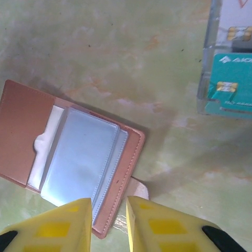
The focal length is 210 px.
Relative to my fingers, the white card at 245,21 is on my right.
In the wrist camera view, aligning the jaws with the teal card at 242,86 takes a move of 82 millimeters to the right and 42 millimeters up.
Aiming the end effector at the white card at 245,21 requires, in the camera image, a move up.
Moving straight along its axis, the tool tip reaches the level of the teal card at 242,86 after 53 millimeters.
